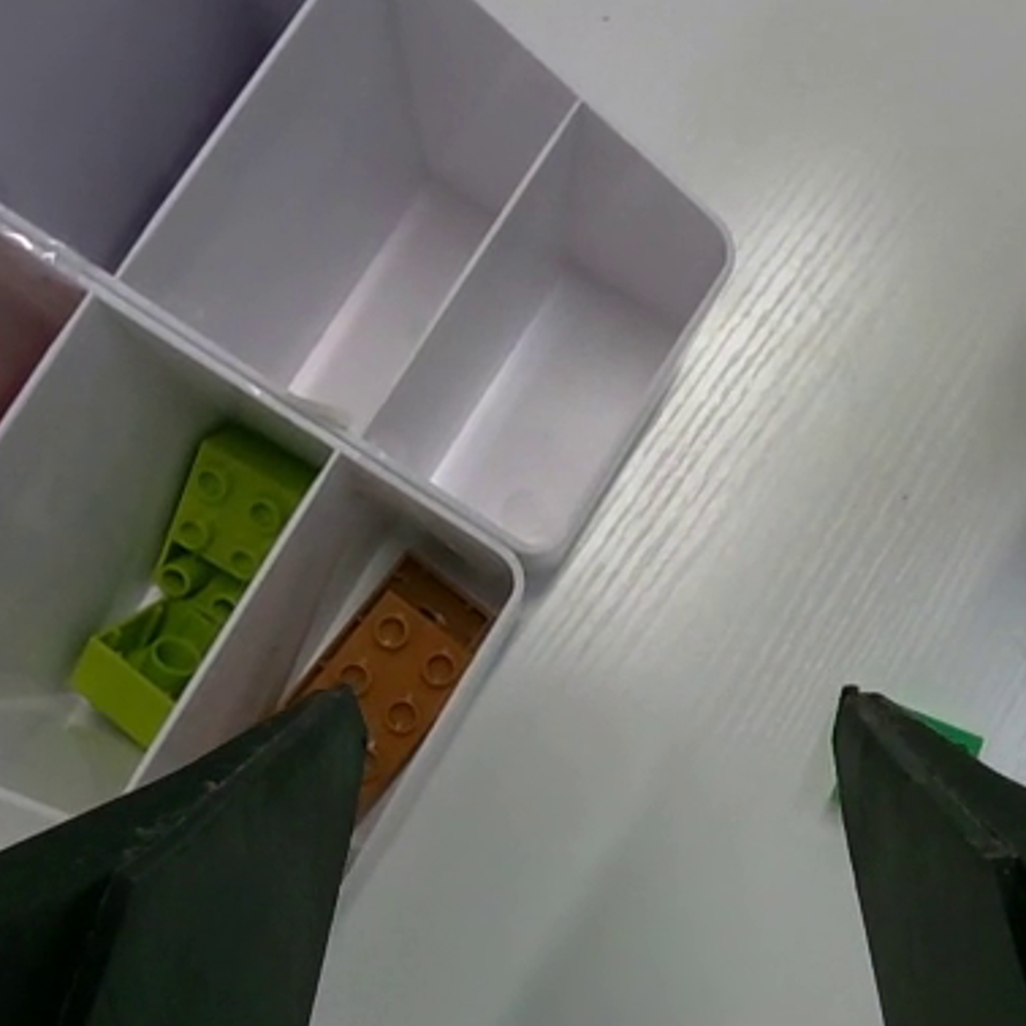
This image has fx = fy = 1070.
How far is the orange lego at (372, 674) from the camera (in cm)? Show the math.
Actual size ~ 3.4 cm
Edges: (332, 644), (434, 721)
Size in the image = sqrt((434 - 332)**2 + (721 - 644)**2) = 128 px
Distance = focal length * actual size / size in the image = 1070 * 3.4 / 128 = 28.4 cm
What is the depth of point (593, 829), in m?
0.311
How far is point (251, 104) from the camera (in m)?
0.212
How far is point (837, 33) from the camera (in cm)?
34.2
